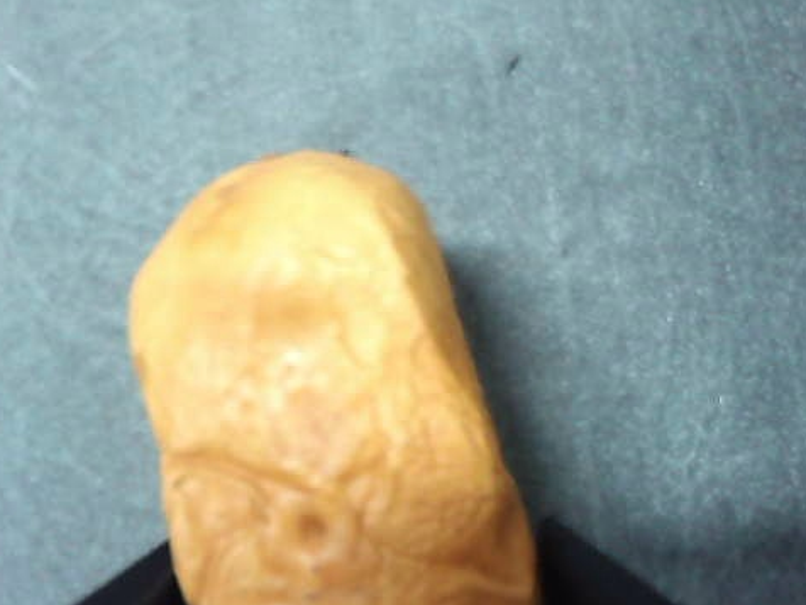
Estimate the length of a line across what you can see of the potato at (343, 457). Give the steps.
Actual span ~ 4.5 cm
Endpoints: (166, 515), (486, 411)
Span in pixels = sqrt((486 - 166)**2 + (515 - 411)**2) = 336 px
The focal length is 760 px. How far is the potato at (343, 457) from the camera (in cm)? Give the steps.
Distance from the camera = focal length * actual span / span in pixels = 760 * 4.5 / 336 = 10.2 cm
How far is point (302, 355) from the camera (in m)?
0.099
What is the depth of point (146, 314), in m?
0.108
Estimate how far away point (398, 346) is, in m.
0.098
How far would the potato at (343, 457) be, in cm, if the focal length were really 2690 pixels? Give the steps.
Distance from the camera = focal length * actual span / span in pixels = 2690 * 4.5 / 336 = 36.0 cm
